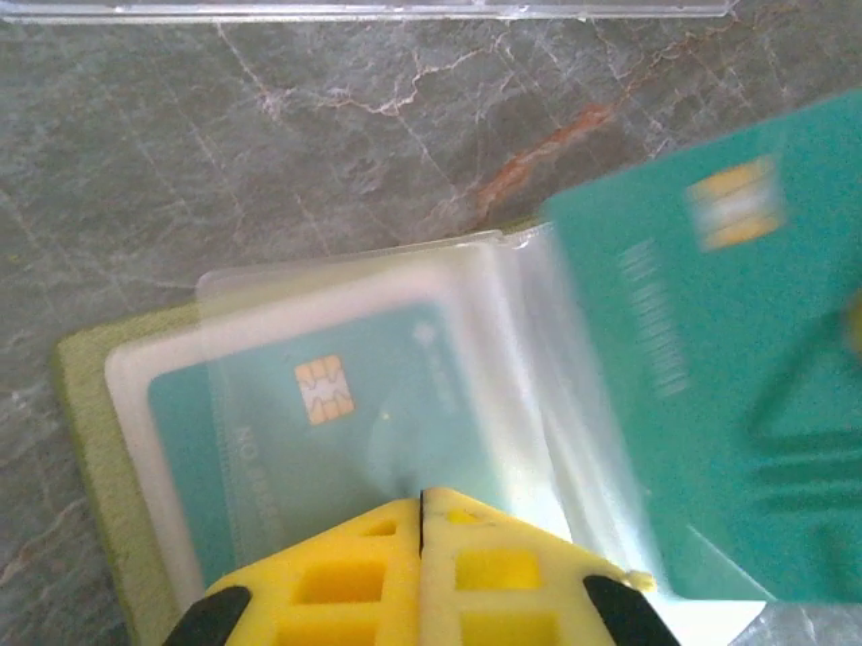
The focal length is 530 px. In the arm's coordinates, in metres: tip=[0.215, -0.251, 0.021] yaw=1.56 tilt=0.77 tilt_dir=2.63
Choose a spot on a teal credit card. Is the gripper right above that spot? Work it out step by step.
Teal credit card: pixel (345, 417)
Going straight down, the gripper lands at: (407, 512)
Offset right in the picture ≈ -0.014 m
Offset up in the picture ≈ 0.018 m
Picture right, in the arm's axes = (cos(yaw), sin(yaw)) = (cos(1.56), sin(1.56)) = (0.011, 1.000)
Picture up, in the arm's axes = (-sin(yaw), cos(yaw)) = (-1.000, 0.011)
Move = offset right * picture right + offset up * picture up = -0.014 * (0.011, 1.000) + 0.018 * (-1.000, 0.011) = (-0.018, -0.014) m
New position = tip + move = (0.215, -0.251) + (-0.018, -0.014) = (0.197, -0.265) m
Length of the move = sqrt((-0.018)^2 + (-0.014)^2) = 0.023 m
Lined up (within 0.02 m)? 0.023 >= 0.02, so no
